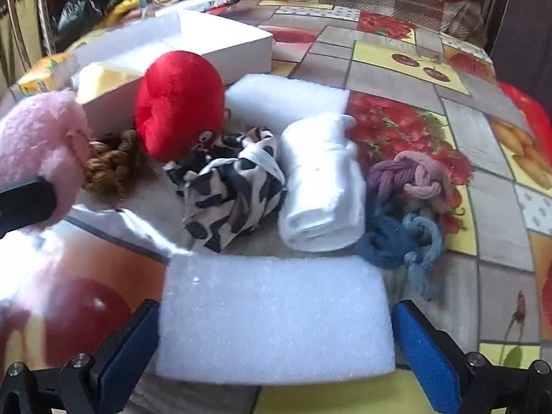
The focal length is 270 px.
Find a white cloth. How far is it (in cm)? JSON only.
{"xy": [321, 215], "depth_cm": 10.9}
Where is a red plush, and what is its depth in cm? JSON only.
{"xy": [181, 93], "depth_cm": 12.2}
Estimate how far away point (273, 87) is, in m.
0.186
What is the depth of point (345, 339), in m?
0.090
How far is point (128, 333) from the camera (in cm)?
7.7
